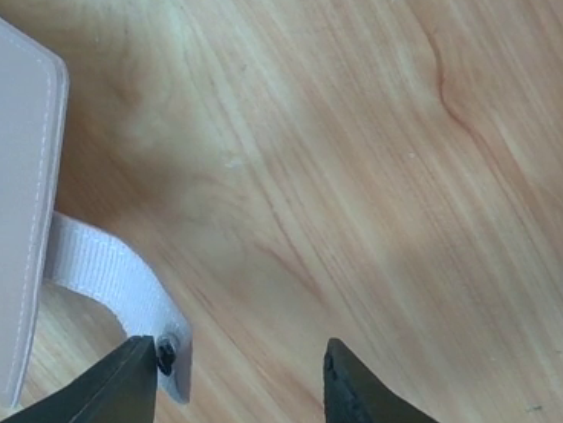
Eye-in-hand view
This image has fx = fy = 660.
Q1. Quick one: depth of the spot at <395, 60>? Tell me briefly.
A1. The spot at <395, 60> lies at roughly 17.8cm from the camera.

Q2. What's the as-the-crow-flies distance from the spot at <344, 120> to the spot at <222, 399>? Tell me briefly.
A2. Straight-line distance, the spot at <344, 120> to the spot at <222, 399>: 10.5cm.

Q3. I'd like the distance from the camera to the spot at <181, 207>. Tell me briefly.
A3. From the viewpoint of this photo, the spot at <181, 207> is 20.5cm away.

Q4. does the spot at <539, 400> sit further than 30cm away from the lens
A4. No

